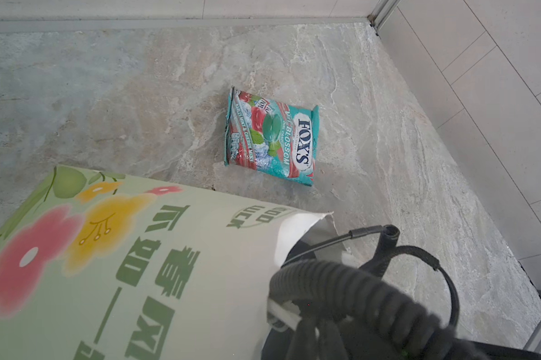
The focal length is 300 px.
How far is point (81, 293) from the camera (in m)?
0.153
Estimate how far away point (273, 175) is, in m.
0.460
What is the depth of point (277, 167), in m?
0.465
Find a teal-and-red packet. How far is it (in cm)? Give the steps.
Position in the image: (270, 129)
Endpoints: (226, 126), (316, 146)
Apparent size = √((316 - 226)² + (146 - 126)²) = 92 px
Actual size ≈ 14.7 cm
Depth = focal length × actual size / apparent size = 300 × 14.7 / 92 = 47.9 cm
